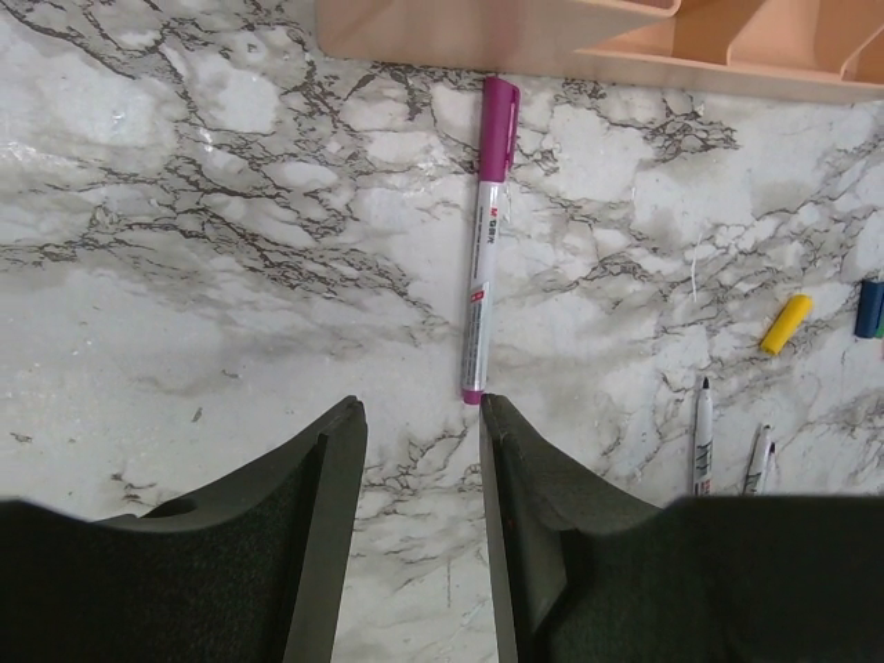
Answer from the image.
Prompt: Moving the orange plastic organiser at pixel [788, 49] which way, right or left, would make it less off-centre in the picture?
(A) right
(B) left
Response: (B)

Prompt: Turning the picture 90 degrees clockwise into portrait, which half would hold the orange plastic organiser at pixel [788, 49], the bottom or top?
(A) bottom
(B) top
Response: (A)

